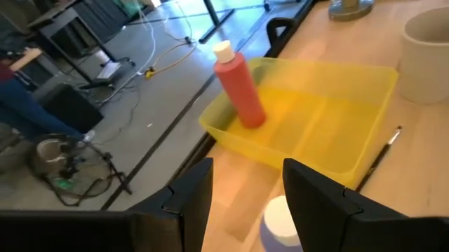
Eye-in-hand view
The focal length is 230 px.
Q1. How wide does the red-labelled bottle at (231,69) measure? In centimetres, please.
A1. 4.8 centimetres

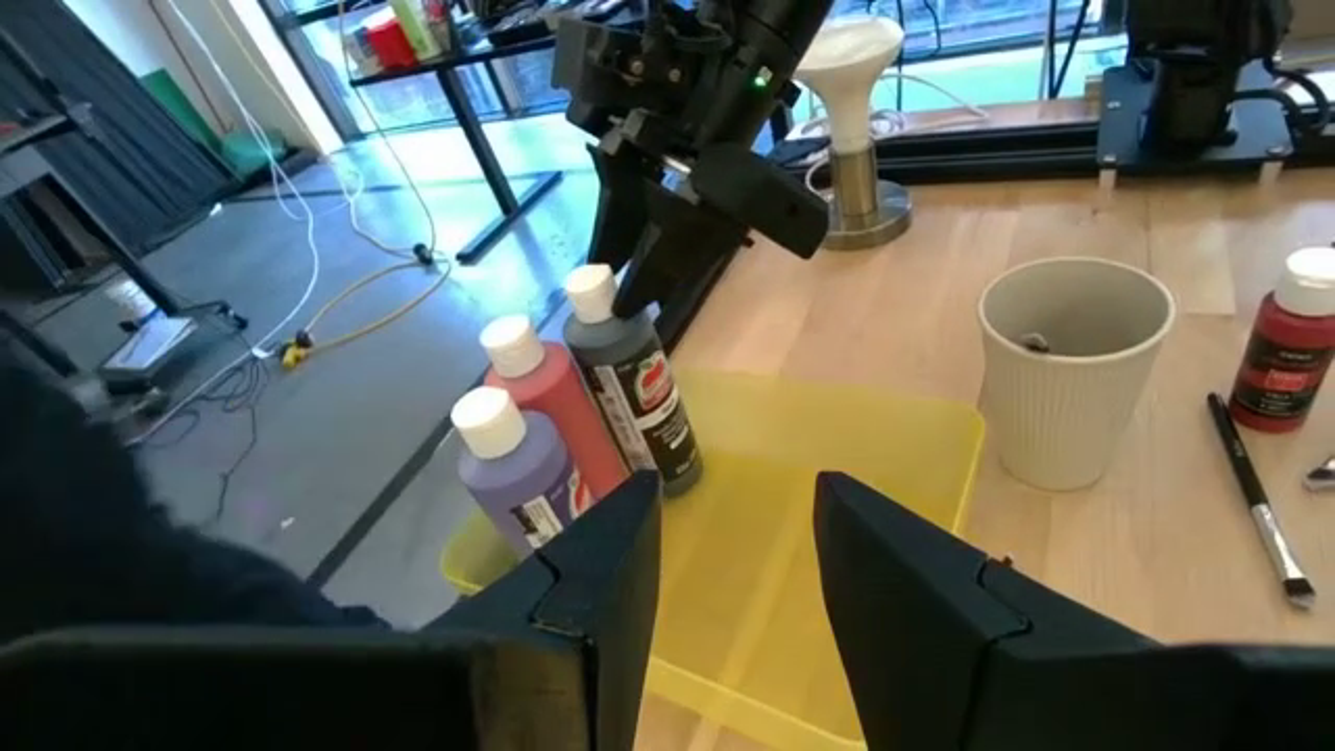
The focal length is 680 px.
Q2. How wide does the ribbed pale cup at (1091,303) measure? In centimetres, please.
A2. 7.7 centimetres

